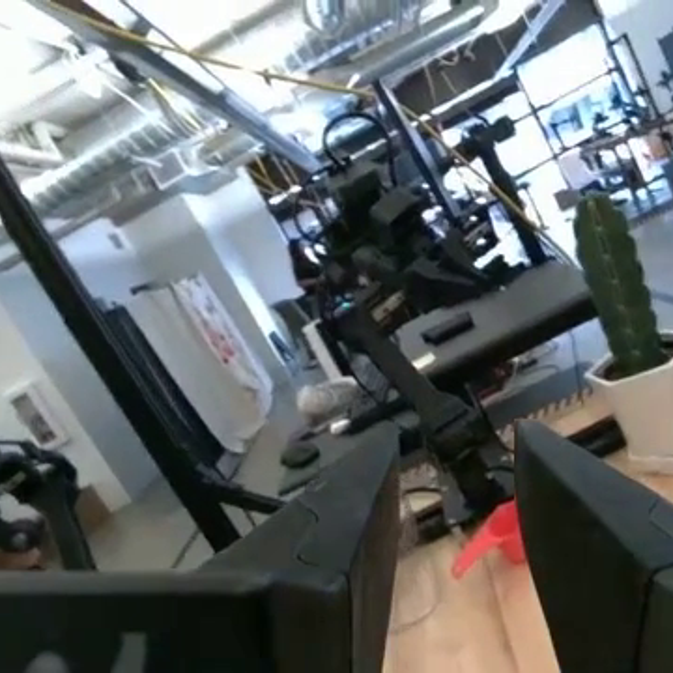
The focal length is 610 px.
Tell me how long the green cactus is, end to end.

approximately 22.6 centimeters

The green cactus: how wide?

approximately 6.4 centimeters

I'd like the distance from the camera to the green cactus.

approximately 75.3 centimeters

